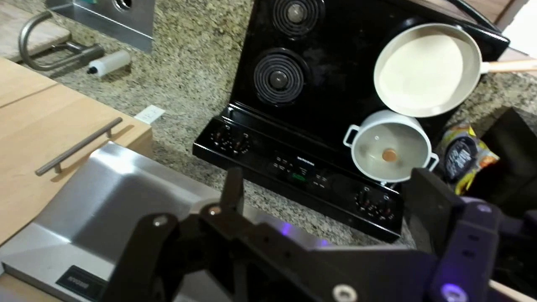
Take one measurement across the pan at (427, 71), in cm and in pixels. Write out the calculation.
Actual size ≈ 25.4 cm
Edges: (432, 23), (466, 97)
Size in pixels = √((466 − 432)² + (97 − 23)²) = 81 px
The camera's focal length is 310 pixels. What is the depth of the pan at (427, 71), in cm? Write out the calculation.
Distance = focal length × actual size / size in pixels = 310 × 25.4 / 81 = 97.2 cm
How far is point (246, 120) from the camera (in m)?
1.22
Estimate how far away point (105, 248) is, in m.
0.45
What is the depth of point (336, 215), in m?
1.03
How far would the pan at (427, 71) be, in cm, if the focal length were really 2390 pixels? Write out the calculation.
Distance = focal length × actual size / size in pixels = 2390 × 25.4 / 81 = 749.5 cm
